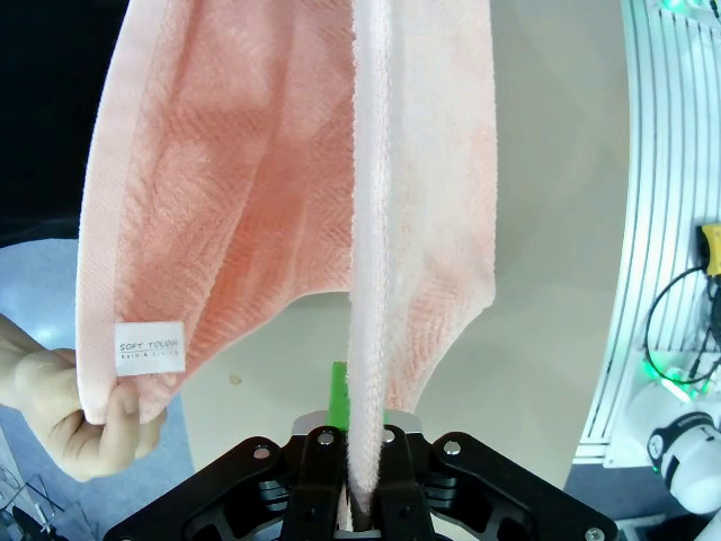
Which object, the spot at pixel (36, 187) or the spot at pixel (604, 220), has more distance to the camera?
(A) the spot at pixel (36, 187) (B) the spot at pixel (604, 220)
(B) the spot at pixel (604, 220)
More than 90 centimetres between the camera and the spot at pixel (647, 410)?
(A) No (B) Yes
(A) No
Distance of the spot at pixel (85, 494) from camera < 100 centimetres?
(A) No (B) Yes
(A) No
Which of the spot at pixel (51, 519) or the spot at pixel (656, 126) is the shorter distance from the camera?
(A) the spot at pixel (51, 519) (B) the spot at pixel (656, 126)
(B) the spot at pixel (656, 126)
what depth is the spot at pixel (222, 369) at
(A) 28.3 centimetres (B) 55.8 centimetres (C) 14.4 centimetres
(B) 55.8 centimetres
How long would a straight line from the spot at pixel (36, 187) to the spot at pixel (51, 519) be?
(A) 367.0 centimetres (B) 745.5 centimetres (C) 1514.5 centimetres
(A) 367.0 centimetres
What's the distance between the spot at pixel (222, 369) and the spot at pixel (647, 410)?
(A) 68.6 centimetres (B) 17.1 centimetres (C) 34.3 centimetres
(A) 68.6 centimetres
